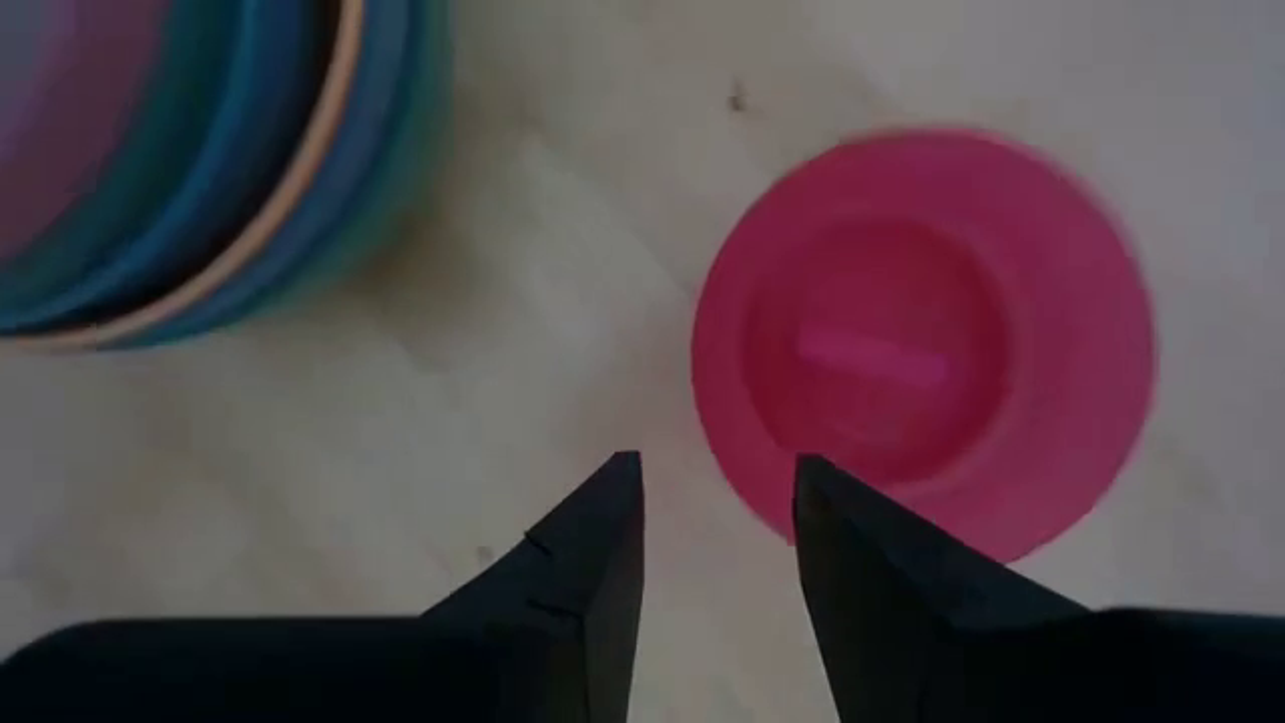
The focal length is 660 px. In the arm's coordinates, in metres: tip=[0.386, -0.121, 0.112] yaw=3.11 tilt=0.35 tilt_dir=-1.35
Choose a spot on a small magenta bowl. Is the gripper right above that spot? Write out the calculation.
Small magenta bowl: pixel (924, 342)
Where the gripper would land: (709, 413)
Offset right in the picture ≈ 0.071 m
Offset up in the picture ≈ 0.023 m
Picture right, in the arm's axes = (cos(yaw), sin(yaw)) = (cos(3.11), sin(3.11)) = (-1.000, 0.032)
Picture up, in the arm's axes = (-sin(yaw), cos(yaw)) = (-0.032, -1.000)
Move = offset right · picture right + offset up · picture up = 0.071 · (-1.000, 0.032) + 0.023 · (-0.032, -1.000) = (-0.072, -0.021) m
Goal = tip + move = (0.386, -0.121) + (-0.072, -0.021) = (0.314, -0.142) m
Length of the move = √((-0.072)² + (-0.021)²) = 0.075 m
Lined up (within 0.02 m)? 0.075 ≥ 0.02, so no
